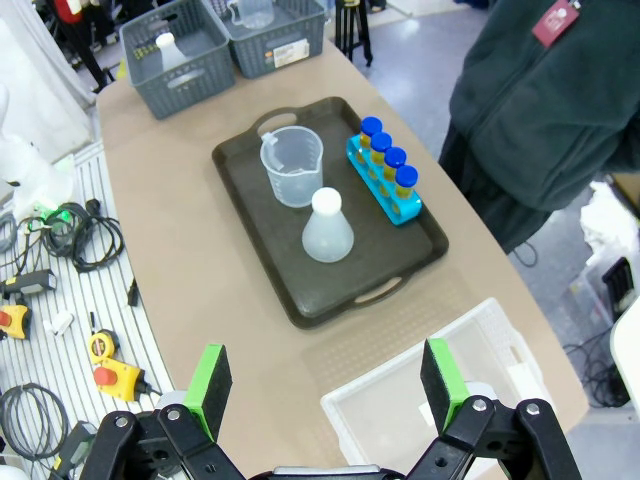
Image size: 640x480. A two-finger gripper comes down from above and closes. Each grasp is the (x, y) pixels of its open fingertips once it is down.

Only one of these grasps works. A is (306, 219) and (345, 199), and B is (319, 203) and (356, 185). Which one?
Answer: A

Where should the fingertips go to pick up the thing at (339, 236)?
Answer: [[300, 205], [351, 223]]

